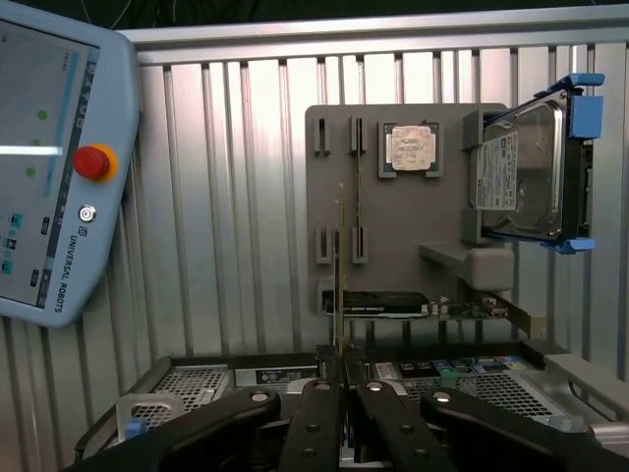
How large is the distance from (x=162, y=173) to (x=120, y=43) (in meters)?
0.125

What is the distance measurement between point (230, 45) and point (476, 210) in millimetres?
299

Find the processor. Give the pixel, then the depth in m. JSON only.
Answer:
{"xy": [413, 148], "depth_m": 0.384}

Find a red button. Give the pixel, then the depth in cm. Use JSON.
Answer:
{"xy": [91, 163], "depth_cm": 34.9}

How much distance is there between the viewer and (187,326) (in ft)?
1.379

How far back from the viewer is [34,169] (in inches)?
14.69

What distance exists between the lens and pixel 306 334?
0.421 meters

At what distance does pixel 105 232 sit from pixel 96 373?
0.169 m

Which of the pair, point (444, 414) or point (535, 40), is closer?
point (444, 414)

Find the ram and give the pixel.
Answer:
[340, 286]

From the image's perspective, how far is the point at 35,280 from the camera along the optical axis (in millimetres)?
384

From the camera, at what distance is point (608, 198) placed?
41.1cm

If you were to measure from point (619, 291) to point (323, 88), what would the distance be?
38.9 cm

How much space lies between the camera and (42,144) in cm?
37.0

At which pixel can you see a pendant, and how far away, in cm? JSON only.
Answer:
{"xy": [59, 166], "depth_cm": 37.1}

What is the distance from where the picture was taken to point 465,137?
1.270 feet

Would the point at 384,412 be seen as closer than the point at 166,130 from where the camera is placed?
Yes

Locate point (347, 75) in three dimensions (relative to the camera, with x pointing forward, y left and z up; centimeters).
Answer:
(39.8, -3.5, 17.1)

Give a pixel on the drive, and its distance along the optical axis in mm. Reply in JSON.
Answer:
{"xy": [527, 172], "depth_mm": 289}

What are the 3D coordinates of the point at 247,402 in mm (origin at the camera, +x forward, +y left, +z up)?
(97, 17, -41)

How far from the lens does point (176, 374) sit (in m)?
0.405

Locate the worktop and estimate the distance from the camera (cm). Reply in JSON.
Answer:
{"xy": [246, 197], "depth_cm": 40.8}
